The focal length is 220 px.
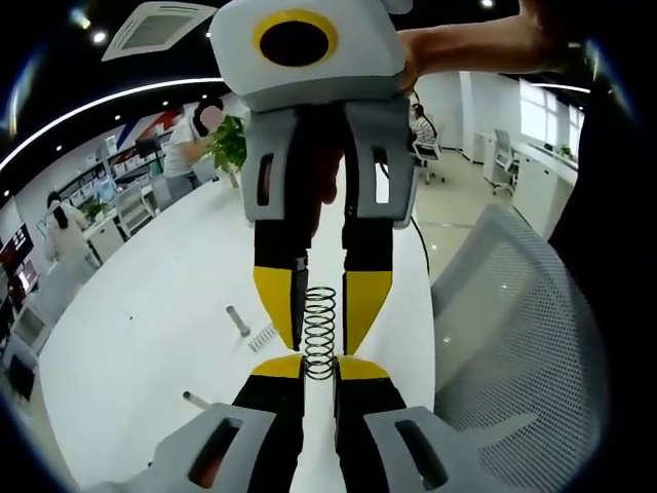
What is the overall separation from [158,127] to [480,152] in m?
7.654

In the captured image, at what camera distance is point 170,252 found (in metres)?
0.549

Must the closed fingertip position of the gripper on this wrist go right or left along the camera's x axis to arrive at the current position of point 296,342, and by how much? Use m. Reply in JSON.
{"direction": "left", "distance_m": 0.018}

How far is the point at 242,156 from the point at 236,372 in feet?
2.155

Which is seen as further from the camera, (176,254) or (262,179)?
(176,254)

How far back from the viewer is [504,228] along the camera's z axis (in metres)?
0.196

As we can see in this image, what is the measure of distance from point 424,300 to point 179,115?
7245mm

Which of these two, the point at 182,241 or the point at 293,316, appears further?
the point at 182,241

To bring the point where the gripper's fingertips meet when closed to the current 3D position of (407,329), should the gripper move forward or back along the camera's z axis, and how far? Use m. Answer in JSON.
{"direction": "forward", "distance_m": 0.153}

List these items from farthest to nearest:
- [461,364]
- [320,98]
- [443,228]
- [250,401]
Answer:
[443,228]
[461,364]
[320,98]
[250,401]

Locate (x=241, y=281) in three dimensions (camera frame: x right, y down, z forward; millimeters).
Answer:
(-156, 49, 395)

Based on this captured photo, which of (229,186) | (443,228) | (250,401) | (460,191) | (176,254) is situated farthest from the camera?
(460,191)

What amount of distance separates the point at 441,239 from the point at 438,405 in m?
1.830

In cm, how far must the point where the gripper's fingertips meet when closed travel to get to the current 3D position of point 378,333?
17.8

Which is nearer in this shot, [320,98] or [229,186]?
[320,98]

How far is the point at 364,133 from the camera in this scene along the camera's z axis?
86mm

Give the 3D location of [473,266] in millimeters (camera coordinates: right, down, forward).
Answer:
(210, 14, 250)

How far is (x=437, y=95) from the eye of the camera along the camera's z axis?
333.1 centimetres

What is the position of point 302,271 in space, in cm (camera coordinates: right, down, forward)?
(-1.0, 0.8, 10.6)

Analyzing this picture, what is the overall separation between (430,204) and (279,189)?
8.610ft

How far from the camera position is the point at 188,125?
1.068 metres

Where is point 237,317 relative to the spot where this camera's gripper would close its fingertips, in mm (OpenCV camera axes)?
(-122, 27, 162)

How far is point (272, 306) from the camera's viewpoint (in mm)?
103

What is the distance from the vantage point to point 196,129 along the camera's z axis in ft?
3.652

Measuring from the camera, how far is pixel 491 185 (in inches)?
101.95

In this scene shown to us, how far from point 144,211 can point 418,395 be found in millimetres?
3260

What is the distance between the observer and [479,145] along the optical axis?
305.8 centimetres
